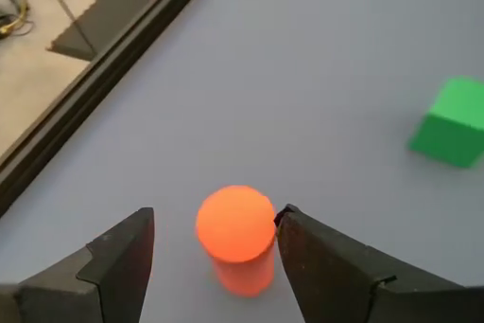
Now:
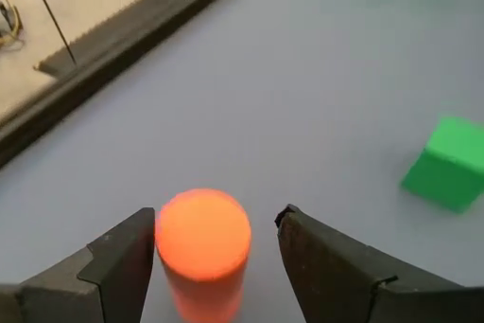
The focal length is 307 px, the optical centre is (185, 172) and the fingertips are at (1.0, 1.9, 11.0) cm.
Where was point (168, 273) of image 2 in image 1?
[211, 257]
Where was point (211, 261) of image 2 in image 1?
[243, 246]
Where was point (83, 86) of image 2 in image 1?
[105, 78]
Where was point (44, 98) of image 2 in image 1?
[73, 93]
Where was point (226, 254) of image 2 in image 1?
[256, 239]
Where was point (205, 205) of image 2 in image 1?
[234, 198]
